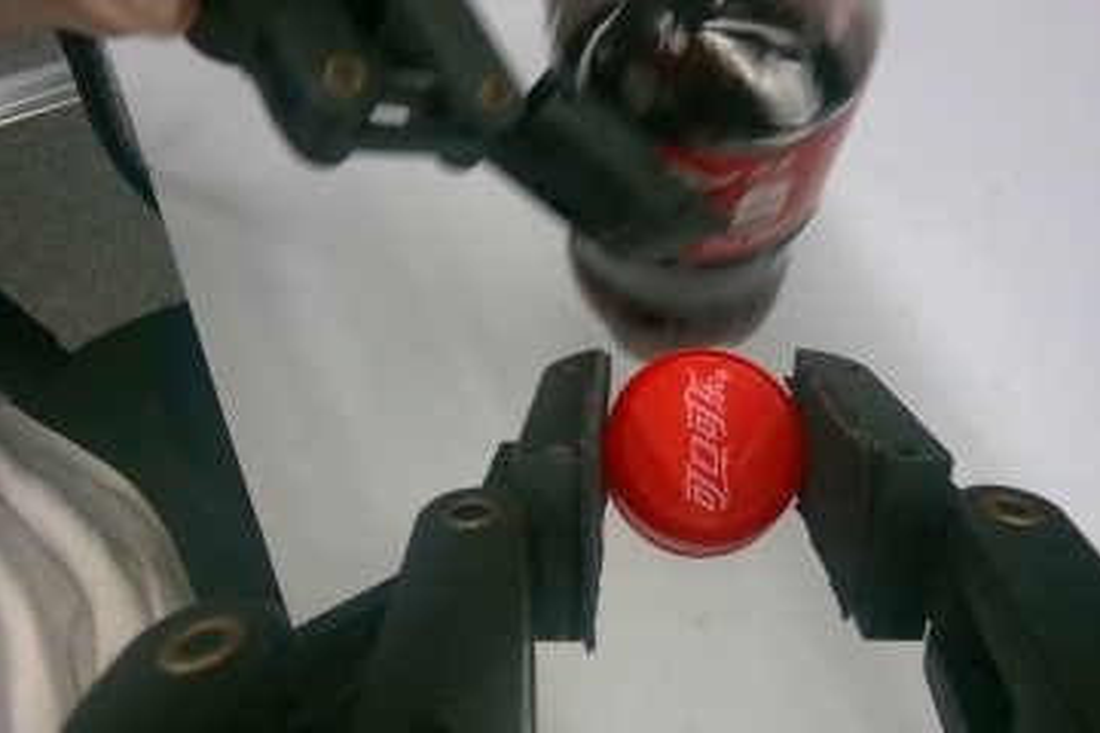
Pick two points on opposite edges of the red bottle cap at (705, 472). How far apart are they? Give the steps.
True size ≈ 2.8 cm
Opposite edges: (705, 349), (705, 554)
Apparent size = 554 - 349 = 205 px
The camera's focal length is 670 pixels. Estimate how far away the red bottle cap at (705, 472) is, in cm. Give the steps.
Distance from the camera = focal length · true size / apparent size = 670 · 2.8 / 205 = 9.2 cm
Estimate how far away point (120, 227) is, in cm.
99.6
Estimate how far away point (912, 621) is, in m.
0.08
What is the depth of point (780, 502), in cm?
9.0
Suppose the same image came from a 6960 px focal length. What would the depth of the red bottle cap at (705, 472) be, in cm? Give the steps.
Distance from the camera = focal length · true size / apparent size = 6960 · 2.8 / 205 = 95.1 cm
